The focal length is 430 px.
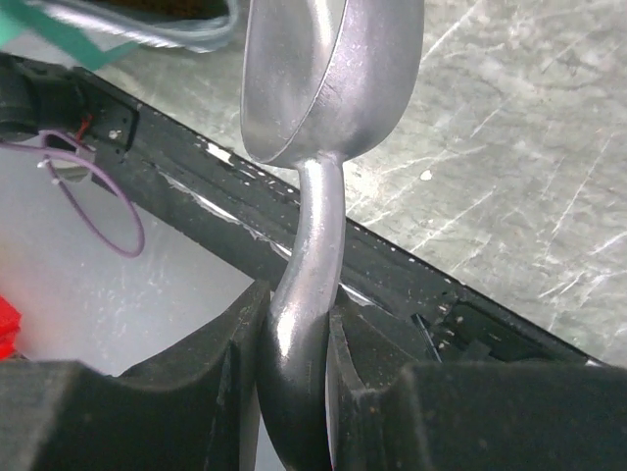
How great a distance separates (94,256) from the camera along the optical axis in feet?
1.926

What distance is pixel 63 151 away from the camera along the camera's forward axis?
1.804 ft

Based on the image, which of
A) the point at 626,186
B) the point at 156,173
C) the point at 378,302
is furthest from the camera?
the point at 156,173

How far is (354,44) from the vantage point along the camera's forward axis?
0.371 ft

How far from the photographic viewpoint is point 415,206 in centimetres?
39.9

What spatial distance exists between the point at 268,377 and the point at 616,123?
348 mm

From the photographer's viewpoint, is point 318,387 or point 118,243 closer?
point 318,387

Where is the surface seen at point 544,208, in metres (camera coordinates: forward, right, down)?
(0.357, 0.194, -0.023)

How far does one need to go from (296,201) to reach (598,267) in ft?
0.918

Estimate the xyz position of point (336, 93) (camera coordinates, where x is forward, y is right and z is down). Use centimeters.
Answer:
(11.7, 0.6, -3.9)

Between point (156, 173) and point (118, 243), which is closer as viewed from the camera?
point (156, 173)

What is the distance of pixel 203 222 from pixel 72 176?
21.5 centimetres

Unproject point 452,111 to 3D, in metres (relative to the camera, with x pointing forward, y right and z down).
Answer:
(0.366, 0.120, -0.107)

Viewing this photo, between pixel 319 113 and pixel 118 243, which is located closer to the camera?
pixel 319 113

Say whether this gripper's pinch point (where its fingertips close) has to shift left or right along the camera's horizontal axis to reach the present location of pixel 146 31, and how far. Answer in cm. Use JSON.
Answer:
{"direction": "left", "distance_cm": 7.9}

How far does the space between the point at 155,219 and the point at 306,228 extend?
0.446m

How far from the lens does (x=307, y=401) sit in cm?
10.2

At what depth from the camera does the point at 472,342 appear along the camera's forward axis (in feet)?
1.311

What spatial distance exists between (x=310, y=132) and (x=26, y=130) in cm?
45.5

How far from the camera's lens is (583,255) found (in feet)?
1.161

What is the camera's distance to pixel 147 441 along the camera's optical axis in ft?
0.165

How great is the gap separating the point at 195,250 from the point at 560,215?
385 mm

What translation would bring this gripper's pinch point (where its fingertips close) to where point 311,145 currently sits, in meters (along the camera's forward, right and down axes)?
(-0.024, 0.005, -0.044)

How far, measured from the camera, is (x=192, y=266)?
52.0 cm

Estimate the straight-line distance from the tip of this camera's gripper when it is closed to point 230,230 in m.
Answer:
0.346

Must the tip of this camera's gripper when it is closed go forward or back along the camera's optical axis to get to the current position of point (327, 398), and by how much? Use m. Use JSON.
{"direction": "back", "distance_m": 0.046}

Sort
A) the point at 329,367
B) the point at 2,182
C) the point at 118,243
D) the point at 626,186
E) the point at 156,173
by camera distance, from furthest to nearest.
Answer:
1. the point at 2,182
2. the point at 118,243
3. the point at 156,173
4. the point at 626,186
5. the point at 329,367
